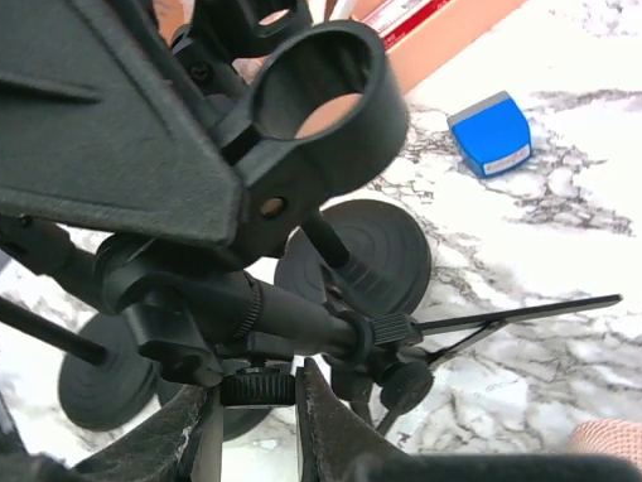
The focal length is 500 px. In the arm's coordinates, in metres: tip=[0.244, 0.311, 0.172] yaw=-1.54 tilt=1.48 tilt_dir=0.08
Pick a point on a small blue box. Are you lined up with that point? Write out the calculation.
Small blue box: at (492, 130)
Where the gripper would land if it went straight down: (268, 370)
Offset right in the picture ≈ 0.095 m
Offset up in the picture ≈ 0.208 m
Picture right, in the arm's axes = (cos(yaw), sin(yaw)) = (cos(-1.54), sin(-1.54)) = (0.031, -1.000)
Picture up, in the arm's axes = (-sin(yaw), cos(yaw)) = (1.000, 0.031)
Move = offset right · picture right + offset up · picture up = 0.095 · (0.031, -1.000) + 0.208 · (1.000, 0.031) = (0.211, -0.089) m
Target = tip + move = (0.244, 0.311) + (0.211, -0.089) = (0.455, 0.222) m
Distance to move = √(0.211² + (-0.089)²) = 0.229 m
Lined up (within 0.02 m)? 0.229 ≥ 0.02, so no
